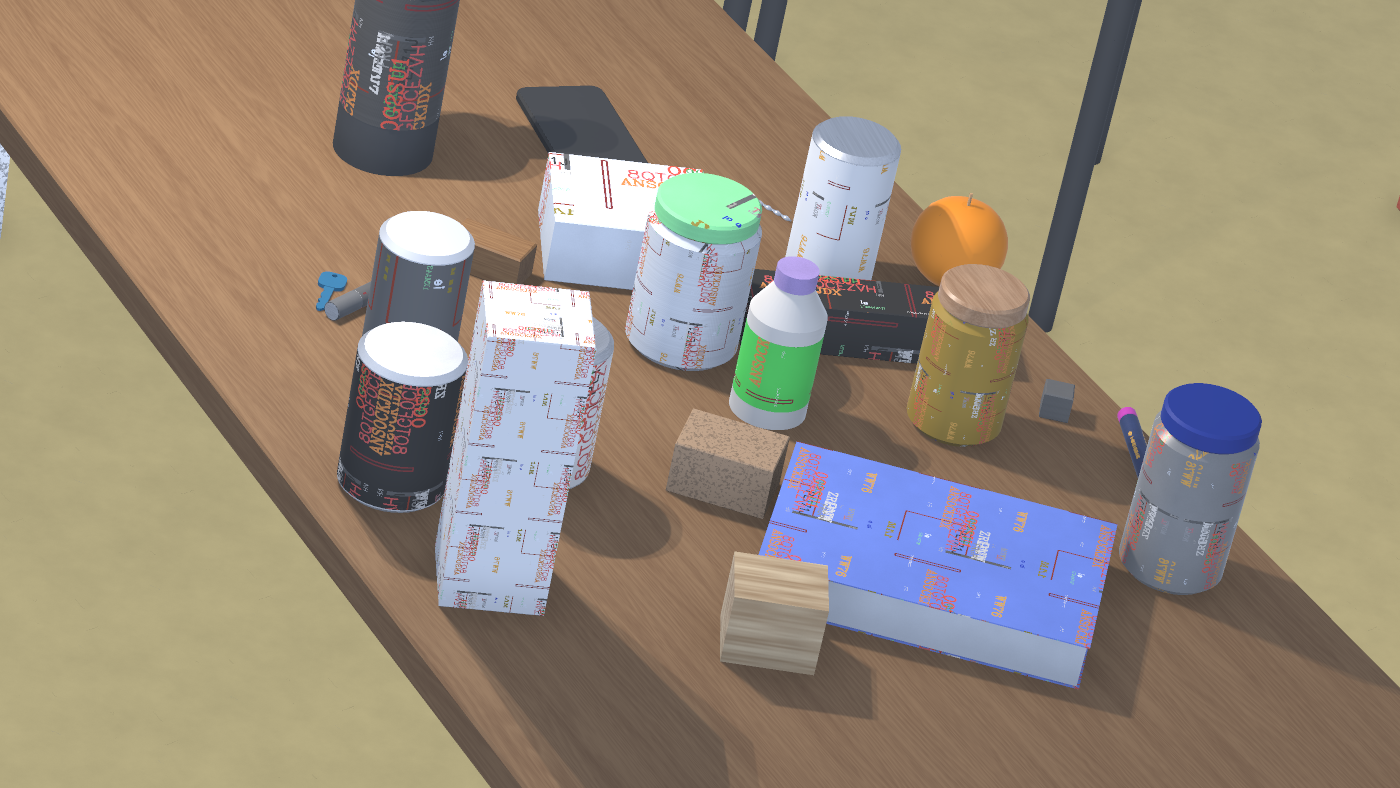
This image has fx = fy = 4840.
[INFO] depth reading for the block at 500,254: 3.5m.
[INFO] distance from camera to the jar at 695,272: 3.4m.
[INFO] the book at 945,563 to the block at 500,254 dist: 0.4m.
